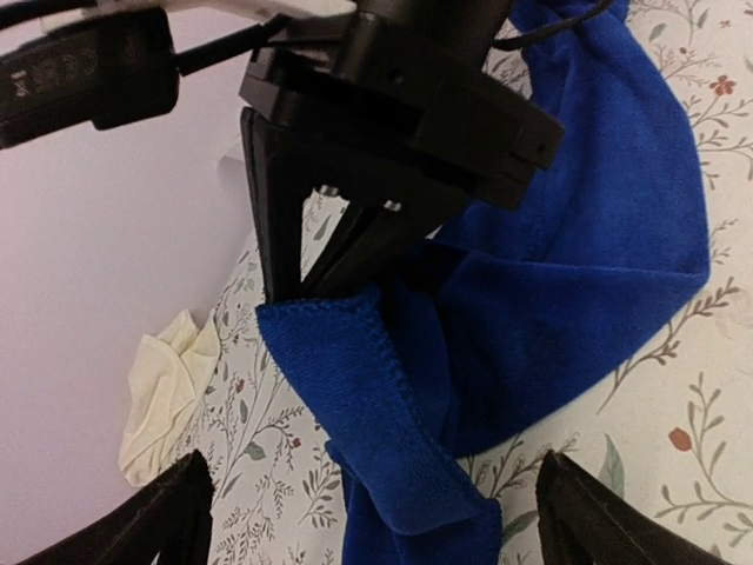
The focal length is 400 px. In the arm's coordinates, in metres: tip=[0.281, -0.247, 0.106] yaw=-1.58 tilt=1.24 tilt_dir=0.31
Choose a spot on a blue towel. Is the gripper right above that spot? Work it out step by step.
Blue towel: pixel (515, 308)
Going straight down, the gripper lands at: (476, 494)
Offset right in the image ~ 0.016 m
Offset up in the image ~ 0.087 m
Image right, in the arm's axes = (cos(yaw), sin(yaw)) = (cos(-1.58), sin(-1.58)) = (-0.009, -1.000)
Image up, in the arm's axes = (-sin(yaw), cos(yaw)) = (1.000, -0.009)
Move = offset right * image right + offset up * image up = 0.016 * (-0.009, -1.000) + 0.087 * (1.000, -0.009) = (0.087, -0.017) m
Goal = tip + move = (0.281, -0.247) + (0.087, -0.017) = (0.368, -0.264) m
Distance to move = sqrt(0.087**2 + (-0.017)**2) = 0.089 m
Lined up (within 0.02 m)? 0.089 >= 0.02, so no
